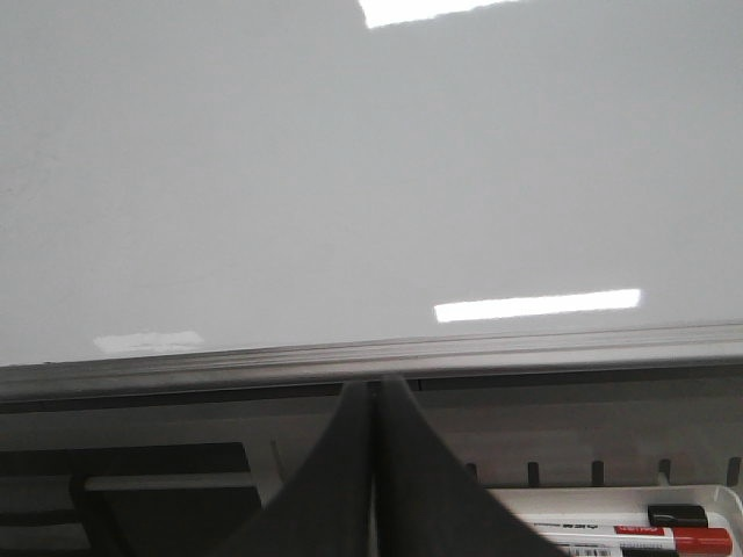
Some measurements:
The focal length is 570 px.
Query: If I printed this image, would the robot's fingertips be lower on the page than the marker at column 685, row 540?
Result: No.
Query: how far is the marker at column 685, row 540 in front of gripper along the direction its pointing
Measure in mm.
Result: Around 166 mm to go.
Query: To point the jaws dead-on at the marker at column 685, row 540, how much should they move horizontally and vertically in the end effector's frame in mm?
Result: Move the gripper 190 mm to the right and 208 mm down.
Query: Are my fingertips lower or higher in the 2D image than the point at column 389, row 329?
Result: In the 2D image, the fingertips appear lower than the point at column 389, row 329.
